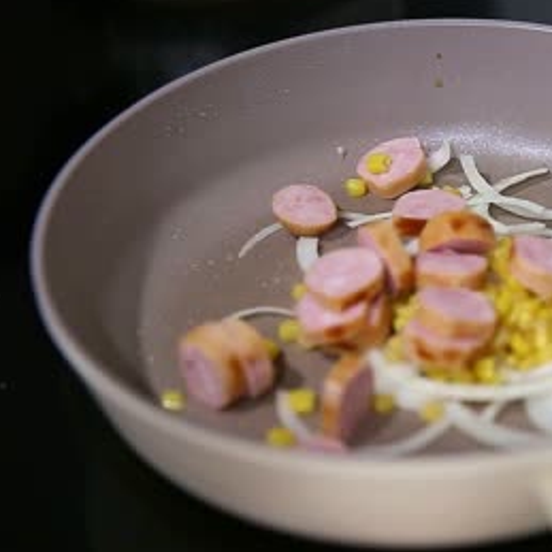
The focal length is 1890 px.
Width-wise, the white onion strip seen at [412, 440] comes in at 5 millimeters.
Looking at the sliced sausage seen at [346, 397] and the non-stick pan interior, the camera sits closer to the sliced sausage.
